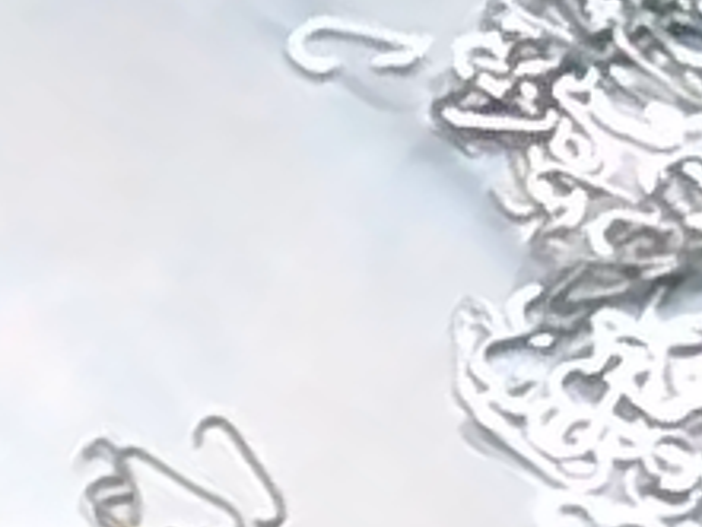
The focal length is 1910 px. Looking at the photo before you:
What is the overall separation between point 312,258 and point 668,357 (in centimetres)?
9.5

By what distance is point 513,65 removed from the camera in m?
0.56

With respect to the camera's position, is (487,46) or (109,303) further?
(487,46)

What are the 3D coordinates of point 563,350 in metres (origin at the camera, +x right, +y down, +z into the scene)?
(0.054, 0.023, 0.505)

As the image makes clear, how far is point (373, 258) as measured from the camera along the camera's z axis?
51.7cm

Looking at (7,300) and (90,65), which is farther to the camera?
(90,65)

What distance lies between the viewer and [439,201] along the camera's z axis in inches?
20.93

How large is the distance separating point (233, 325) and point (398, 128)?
8.3 cm

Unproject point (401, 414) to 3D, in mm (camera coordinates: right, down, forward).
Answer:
(13, 38, 490)

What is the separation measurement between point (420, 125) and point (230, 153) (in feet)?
0.18

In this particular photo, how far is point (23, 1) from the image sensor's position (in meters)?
0.56

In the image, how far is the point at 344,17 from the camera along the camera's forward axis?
0.57 metres

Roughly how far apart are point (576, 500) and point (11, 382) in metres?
0.14

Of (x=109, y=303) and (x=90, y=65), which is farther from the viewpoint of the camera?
(x=90, y=65)

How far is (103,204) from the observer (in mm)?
515

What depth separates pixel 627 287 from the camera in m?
0.52

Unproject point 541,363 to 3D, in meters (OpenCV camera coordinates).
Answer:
(0.048, 0.026, 0.502)

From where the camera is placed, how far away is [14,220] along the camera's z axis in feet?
1.67

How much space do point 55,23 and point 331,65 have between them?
0.08 m

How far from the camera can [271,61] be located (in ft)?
1.83

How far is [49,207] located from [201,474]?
90mm
